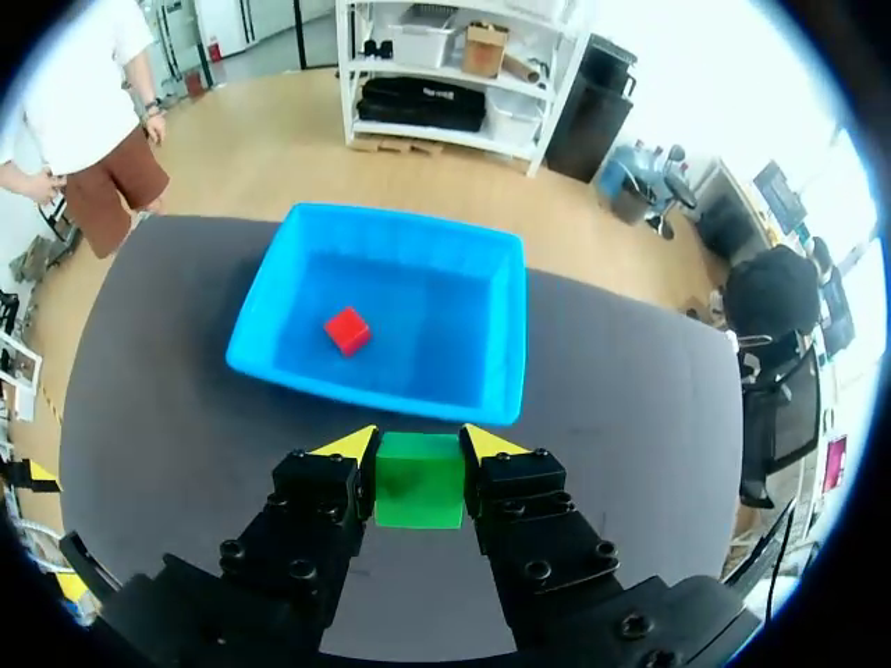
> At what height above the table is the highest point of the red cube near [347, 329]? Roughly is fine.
37 mm
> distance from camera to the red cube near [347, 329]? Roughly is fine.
250 mm
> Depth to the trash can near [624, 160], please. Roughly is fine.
1322 mm
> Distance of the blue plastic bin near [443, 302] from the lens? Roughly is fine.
303 mm
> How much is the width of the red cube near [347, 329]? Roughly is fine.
29 mm
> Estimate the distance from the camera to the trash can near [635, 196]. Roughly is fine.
1314 mm
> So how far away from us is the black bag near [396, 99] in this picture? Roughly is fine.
1274 mm
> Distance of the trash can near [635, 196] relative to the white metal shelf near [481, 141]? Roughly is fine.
973 mm
